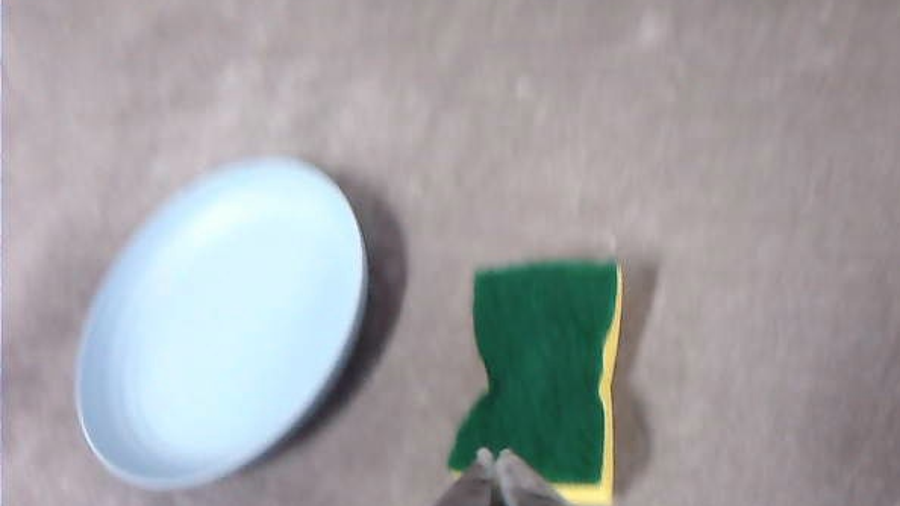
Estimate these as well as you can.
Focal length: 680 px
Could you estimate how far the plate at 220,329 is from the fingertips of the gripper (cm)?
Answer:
Around 32.6 centimetres to the plate at 220,329.
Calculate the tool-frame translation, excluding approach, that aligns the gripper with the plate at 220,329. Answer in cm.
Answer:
Move the gripper 16.5 centimetres left and 7.0 centimetres down.
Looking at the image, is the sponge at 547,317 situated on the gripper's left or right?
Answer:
Right, that's it.
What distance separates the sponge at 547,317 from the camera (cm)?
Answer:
Roughly 28.9 centimetres.
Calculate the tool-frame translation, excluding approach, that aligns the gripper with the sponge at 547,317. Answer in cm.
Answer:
Go 2.2 centimetres right and 2.2 centimetres down.
